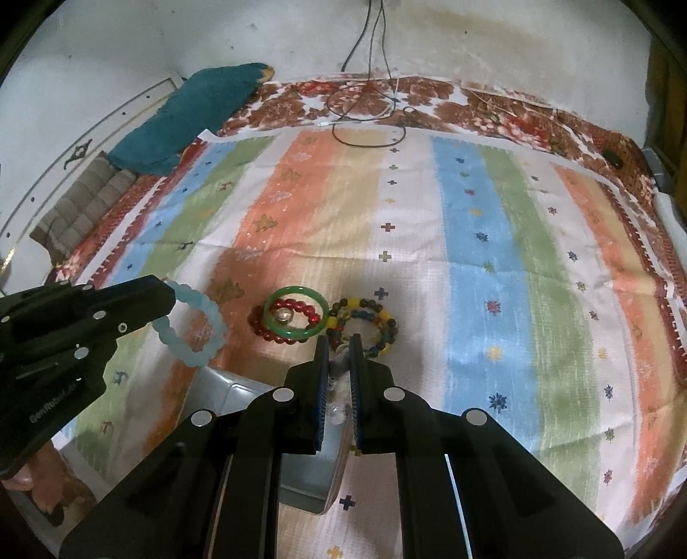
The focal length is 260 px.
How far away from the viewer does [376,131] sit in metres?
0.551

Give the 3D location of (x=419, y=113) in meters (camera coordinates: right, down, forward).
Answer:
(0.211, -0.461, 0.600)

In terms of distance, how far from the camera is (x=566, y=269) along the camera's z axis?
0.297 meters

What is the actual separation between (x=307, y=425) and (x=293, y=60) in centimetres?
108.9

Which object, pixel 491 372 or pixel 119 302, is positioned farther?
pixel 491 372

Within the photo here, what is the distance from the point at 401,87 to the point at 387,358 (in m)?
0.824

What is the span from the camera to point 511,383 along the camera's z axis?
0.736 ft

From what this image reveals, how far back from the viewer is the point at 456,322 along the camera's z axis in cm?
27.3

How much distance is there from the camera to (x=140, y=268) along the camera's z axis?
1.223ft

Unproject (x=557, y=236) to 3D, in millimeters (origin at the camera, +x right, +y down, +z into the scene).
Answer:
(367, -77, 336)

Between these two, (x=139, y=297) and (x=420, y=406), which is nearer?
(x=420, y=406)

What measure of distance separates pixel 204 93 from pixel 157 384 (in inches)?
34.77

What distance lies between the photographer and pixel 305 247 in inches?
14.15

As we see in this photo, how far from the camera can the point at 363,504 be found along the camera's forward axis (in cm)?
17.3

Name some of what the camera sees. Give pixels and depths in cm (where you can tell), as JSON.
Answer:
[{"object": "green bangle", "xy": [296, 312]}, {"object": "multicoloured bead bracelet", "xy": [364, 323]}, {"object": "grey box", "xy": [306, 474], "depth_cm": 19.5}, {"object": "dark red bead bracelet", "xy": [280, 339]}]

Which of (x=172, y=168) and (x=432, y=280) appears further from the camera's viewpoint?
(x=172, y=168)

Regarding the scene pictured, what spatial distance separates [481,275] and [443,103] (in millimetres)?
616

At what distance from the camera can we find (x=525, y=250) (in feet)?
1.054
